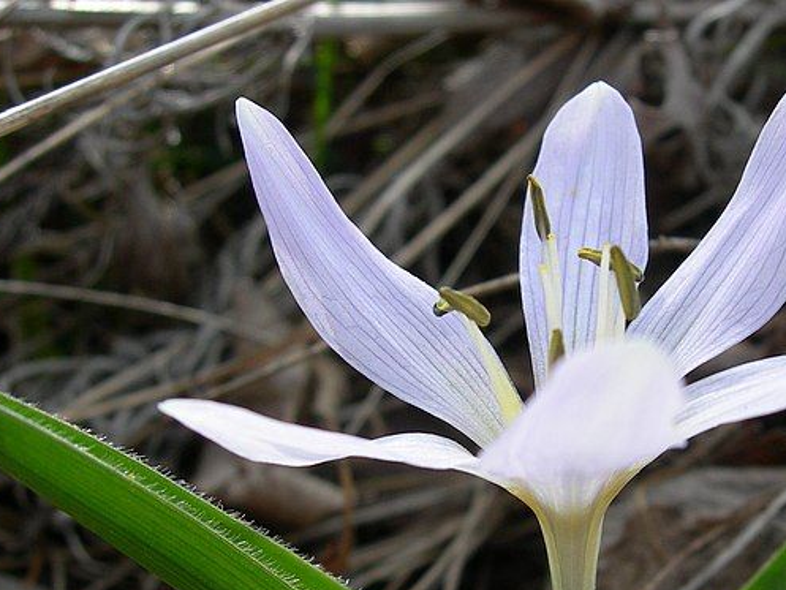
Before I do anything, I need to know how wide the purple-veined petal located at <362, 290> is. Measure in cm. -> 0.7 cm
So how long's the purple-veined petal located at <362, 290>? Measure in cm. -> 2.9 cm
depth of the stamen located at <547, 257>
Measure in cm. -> 12.9 cm
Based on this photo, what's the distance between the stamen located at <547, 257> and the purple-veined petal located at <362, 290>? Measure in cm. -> 1.3 cm
